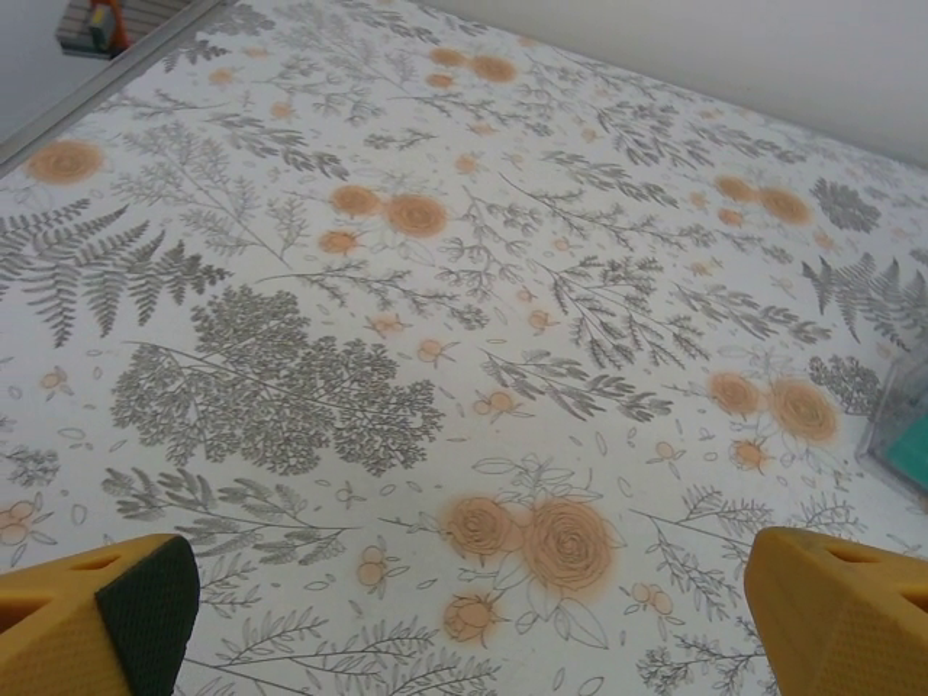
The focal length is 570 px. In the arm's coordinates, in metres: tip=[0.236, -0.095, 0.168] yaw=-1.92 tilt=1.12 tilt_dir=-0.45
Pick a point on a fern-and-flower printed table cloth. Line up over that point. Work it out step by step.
Fern-and-flower printed table cloth: pixel (466, 325)
Where the gripper would land: (386, 692)
Gap right in the picture ≈ 0.030 m
Gap up in the picture ≈ 0.180 m
Picture right, in the arm's axes = (cos(yaw), sin(yaw)) = (cos(-1.92), sin(-1.92)) = (-0.342, -0.940)
Picture up, in the arm's axes = (-sin(yaw), cos(yaw)) = (0.940, -0.342)
Move = gap right × picture right + gap up × picture up = 0.030 × (-0.342, -0.940) + 0.180 × (0.940, -0.342) = (0.159, -0.090) m
Target = tip + move = (0.236, -0.095) + (0.159, -0.090) = (0.395, -0.185) m
Distance to move = √(0.159² + (-0.090)²) = 0.183 m
Lined up before the move (within 0.02 m)? 0.183 ≥ 0.02, so no
